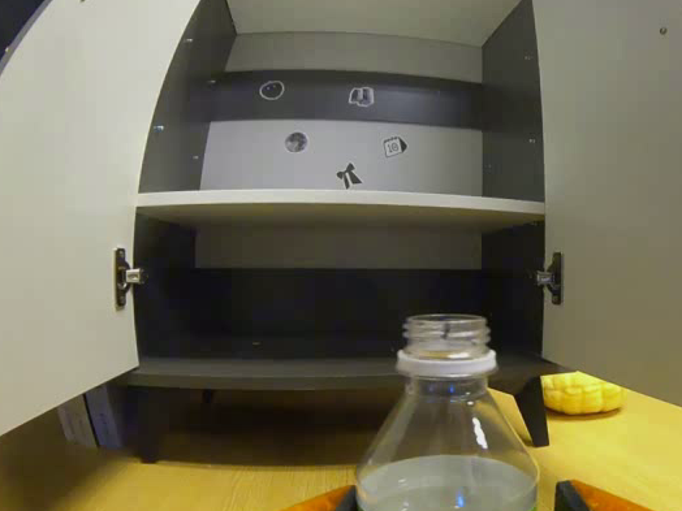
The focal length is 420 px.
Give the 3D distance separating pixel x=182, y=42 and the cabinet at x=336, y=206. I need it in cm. 35.8
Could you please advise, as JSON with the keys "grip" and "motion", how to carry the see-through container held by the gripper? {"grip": "firm enough to hold it without squeezing the sides in", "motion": "keep it upright and move slowly so nothing spills"}
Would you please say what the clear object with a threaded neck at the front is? An open plastic bottle
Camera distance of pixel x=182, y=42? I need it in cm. 47.5
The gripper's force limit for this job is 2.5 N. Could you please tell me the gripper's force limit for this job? 2.5 N
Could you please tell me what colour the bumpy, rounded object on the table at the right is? It is yellow.
